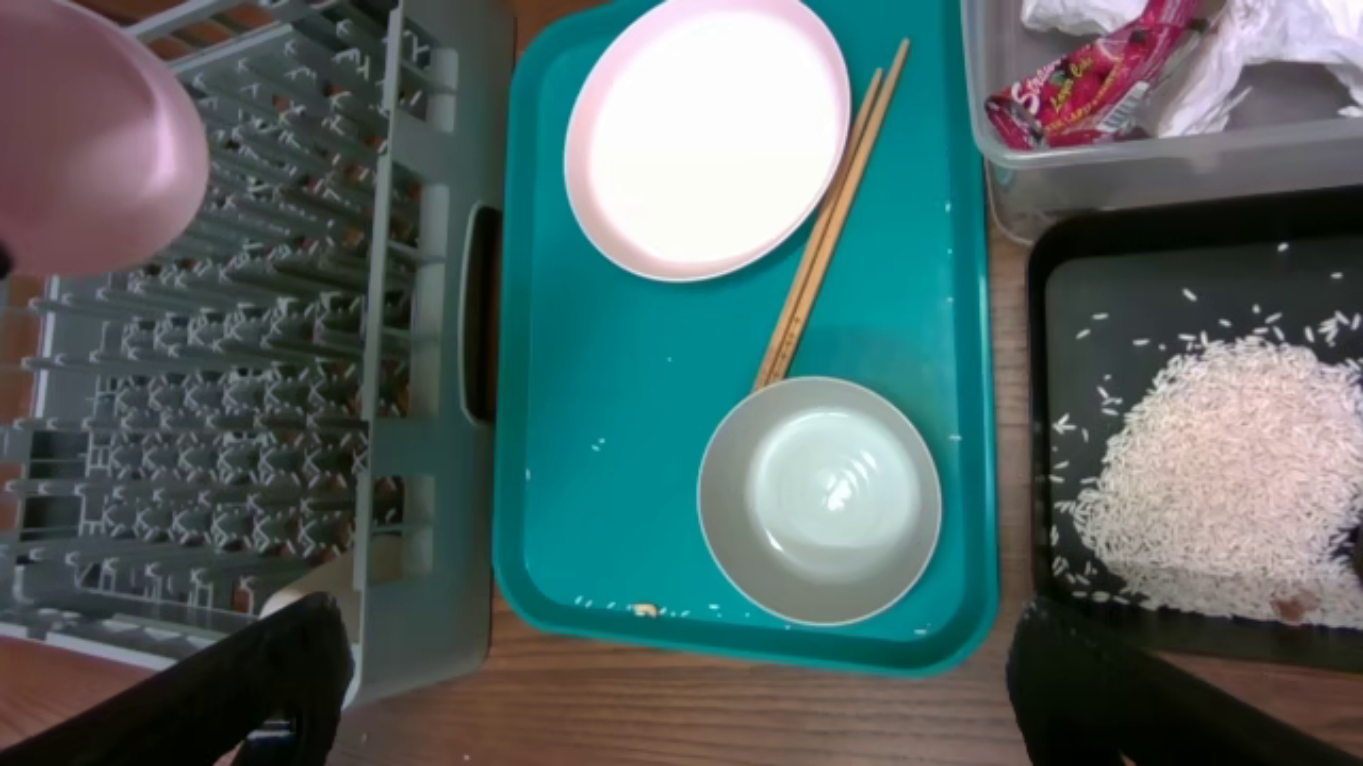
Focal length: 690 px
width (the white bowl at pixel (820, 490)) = 12.0 cm
